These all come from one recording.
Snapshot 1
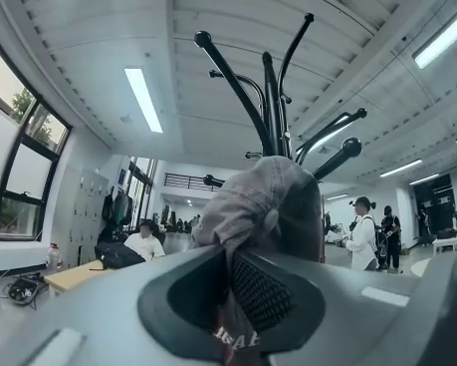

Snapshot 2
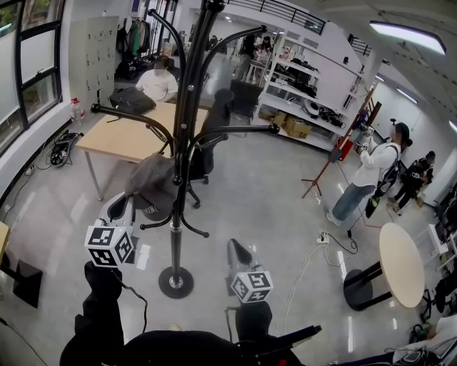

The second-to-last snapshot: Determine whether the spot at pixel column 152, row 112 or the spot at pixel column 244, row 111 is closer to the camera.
The spot at pixel column 152, row 112
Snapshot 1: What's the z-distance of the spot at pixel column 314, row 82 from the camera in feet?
About 4.7 ft
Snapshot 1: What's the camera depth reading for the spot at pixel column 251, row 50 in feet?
About 3.8 ft
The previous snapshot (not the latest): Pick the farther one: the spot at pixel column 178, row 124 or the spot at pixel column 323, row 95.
The spot at pixel column 178, row 124
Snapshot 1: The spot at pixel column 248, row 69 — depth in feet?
About 4.6 ft
